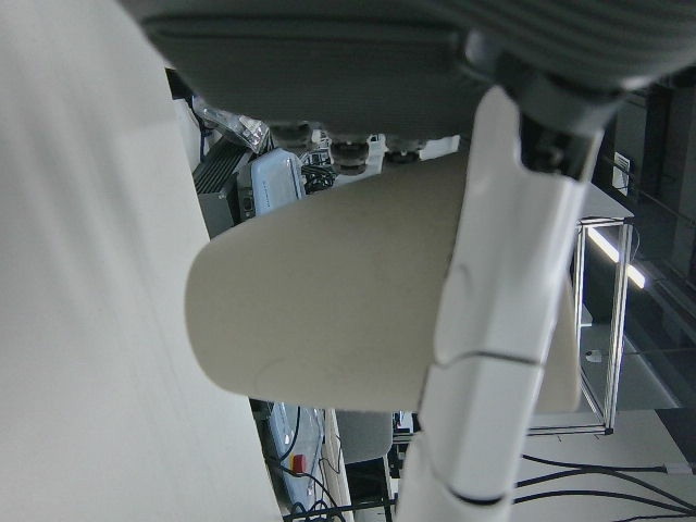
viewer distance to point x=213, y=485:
41.8 cm.
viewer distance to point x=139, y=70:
35.5 cm.
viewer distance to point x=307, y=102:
8.5 cm.
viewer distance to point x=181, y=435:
37.1 cm.
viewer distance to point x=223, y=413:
45.0 cm.
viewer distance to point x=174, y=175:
39.4 cm.
